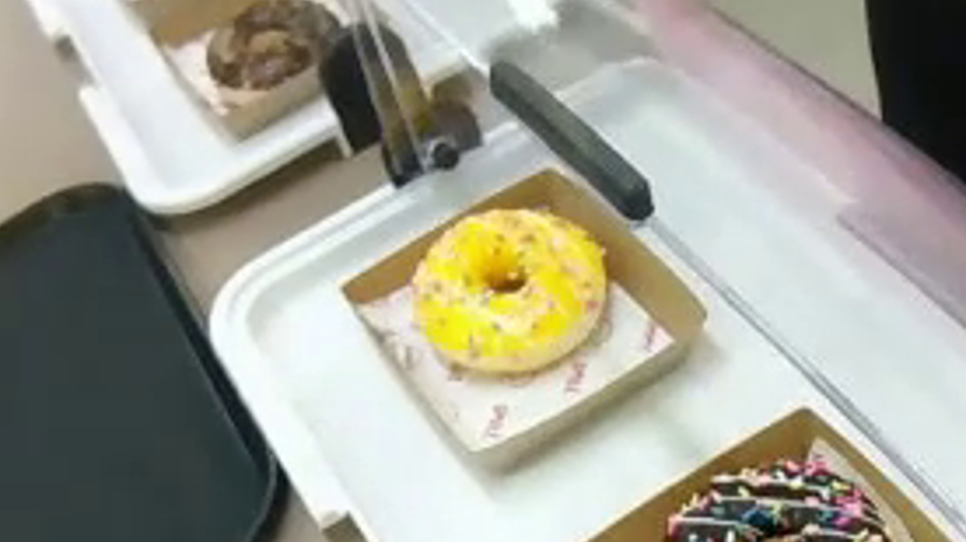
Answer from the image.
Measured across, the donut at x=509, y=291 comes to 93 mm.
